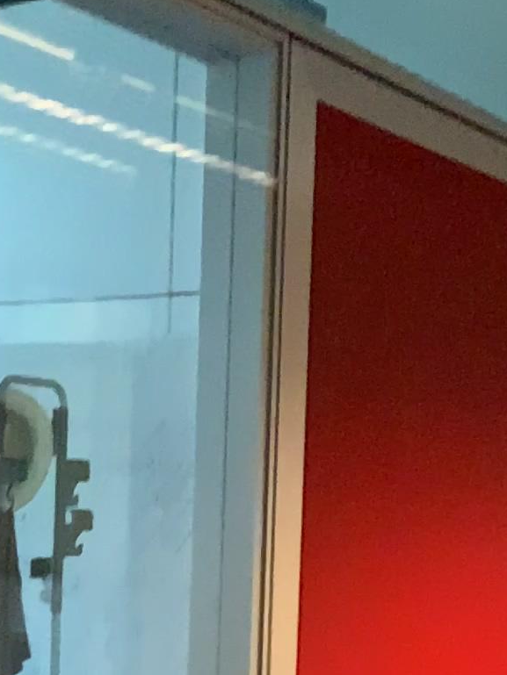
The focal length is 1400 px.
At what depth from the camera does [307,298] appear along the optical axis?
4.99 ft

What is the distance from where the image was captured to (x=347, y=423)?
157 cm

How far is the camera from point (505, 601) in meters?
1.86

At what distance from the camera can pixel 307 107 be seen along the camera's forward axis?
154cm

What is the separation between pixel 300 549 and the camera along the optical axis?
1.50 meters

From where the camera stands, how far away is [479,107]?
119 inches

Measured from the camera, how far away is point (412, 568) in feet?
5.49
